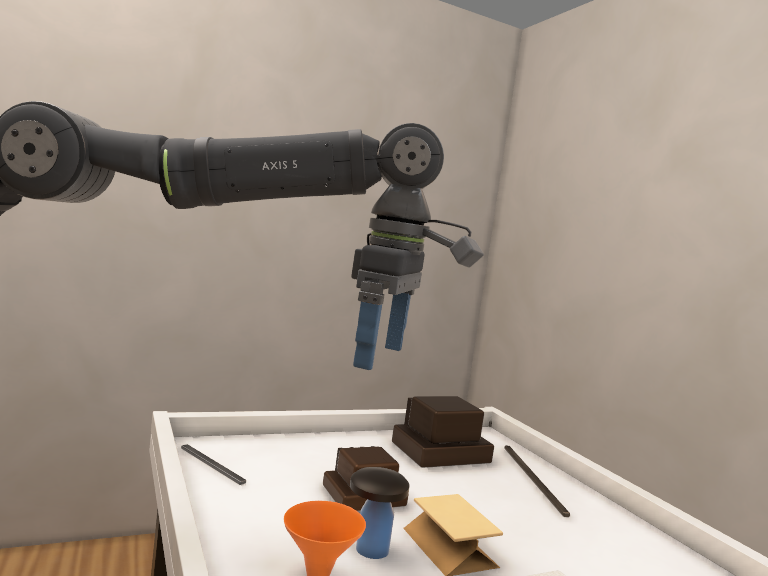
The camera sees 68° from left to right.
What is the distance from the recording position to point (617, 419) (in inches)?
74.96

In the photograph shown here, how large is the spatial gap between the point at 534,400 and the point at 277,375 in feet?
3.36

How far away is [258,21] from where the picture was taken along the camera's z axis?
205.5cm

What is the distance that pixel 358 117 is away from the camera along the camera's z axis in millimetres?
2265

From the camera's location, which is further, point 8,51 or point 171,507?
point 8,51

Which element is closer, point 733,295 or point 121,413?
point 733,295

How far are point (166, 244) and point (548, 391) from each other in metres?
1.52

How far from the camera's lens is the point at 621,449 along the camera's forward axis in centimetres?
188.0

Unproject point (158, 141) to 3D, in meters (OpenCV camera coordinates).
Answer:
(-0.246, -0.160, 0.623)

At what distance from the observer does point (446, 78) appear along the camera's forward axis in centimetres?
240.5

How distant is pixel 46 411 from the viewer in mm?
1943

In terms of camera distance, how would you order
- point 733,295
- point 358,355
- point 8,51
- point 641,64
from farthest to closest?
1. point 641,64
2. point 8,51
3. point 733,295
4. point 358,355

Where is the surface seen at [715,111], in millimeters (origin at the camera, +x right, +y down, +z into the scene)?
(972, -518, 1678)

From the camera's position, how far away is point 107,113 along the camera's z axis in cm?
189.5

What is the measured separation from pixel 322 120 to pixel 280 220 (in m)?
0.42

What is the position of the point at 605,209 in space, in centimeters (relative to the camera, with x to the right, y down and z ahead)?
(78.3, -27.7, 202.2)

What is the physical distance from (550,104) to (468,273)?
787 millimetres

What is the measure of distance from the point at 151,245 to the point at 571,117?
1636 millimetres

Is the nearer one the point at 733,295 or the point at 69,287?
the point at 733,295

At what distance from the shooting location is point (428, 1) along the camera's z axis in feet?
7.62

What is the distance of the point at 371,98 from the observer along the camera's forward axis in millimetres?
2277

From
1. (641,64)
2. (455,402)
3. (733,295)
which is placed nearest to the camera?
(455,402)

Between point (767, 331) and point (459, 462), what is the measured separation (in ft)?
2.98
